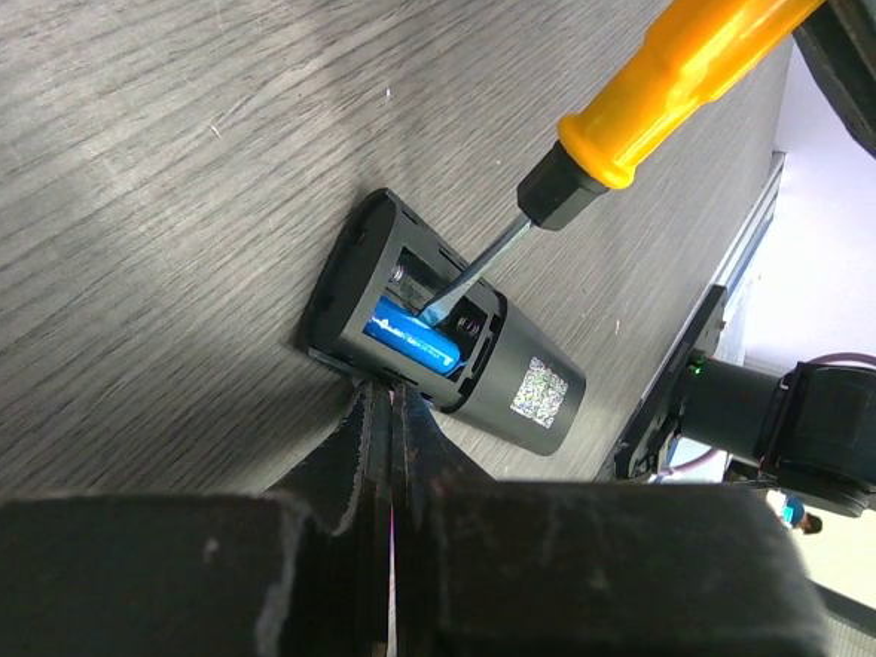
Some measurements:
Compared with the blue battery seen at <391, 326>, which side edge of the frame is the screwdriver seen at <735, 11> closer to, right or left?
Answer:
Right.
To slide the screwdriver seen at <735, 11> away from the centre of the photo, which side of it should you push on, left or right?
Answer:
Left.
